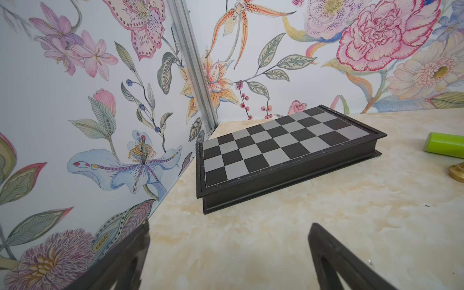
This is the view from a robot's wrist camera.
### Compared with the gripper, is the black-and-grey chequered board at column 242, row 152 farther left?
no

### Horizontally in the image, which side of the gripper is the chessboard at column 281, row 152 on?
right

